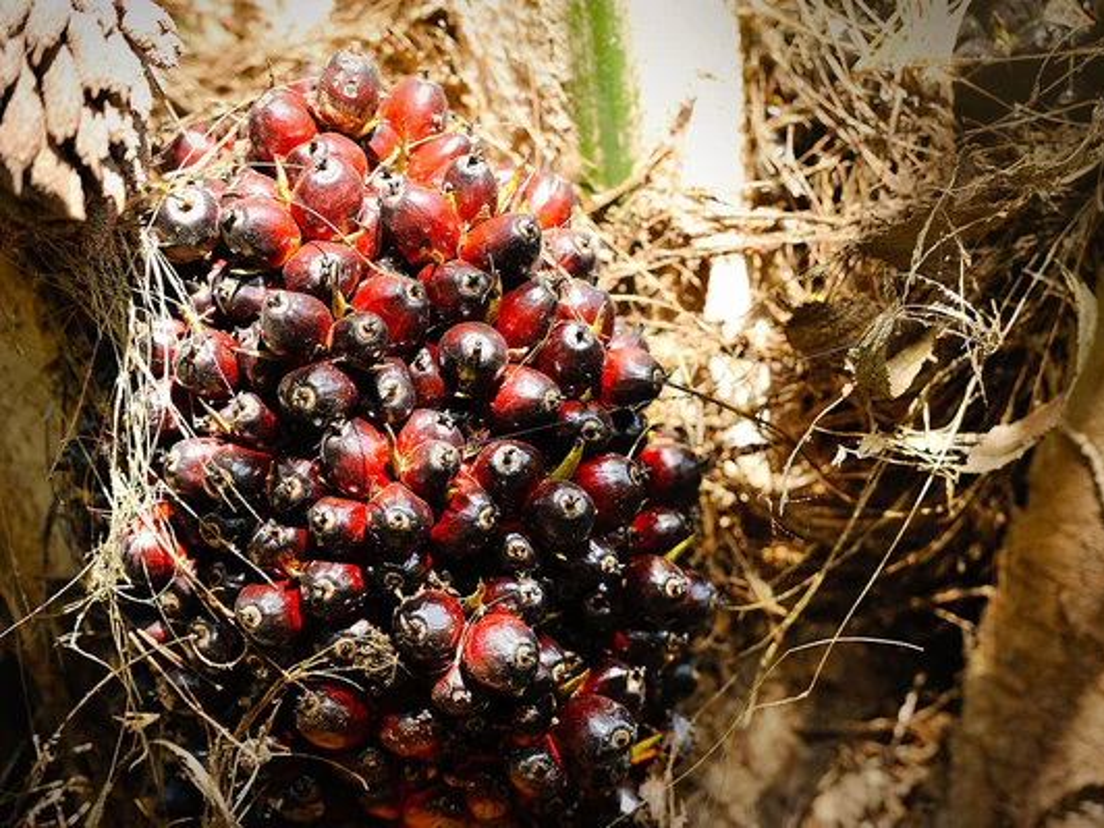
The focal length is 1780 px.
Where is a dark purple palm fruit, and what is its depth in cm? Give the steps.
Location: (349, 92)
Edge pixels: (343, 131), (353, 48)
Span in pixels = √((353 - 343)² + (131 - 48)²) = 84 px
Physical span ≈ 3.4 cm
Distance = focal length × physical span / span in pixels = 1780 × 3.4 / 84 = 72.0 cm
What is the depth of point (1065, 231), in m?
0.818
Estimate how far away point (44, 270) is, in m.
0.761
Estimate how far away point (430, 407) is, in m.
0.704
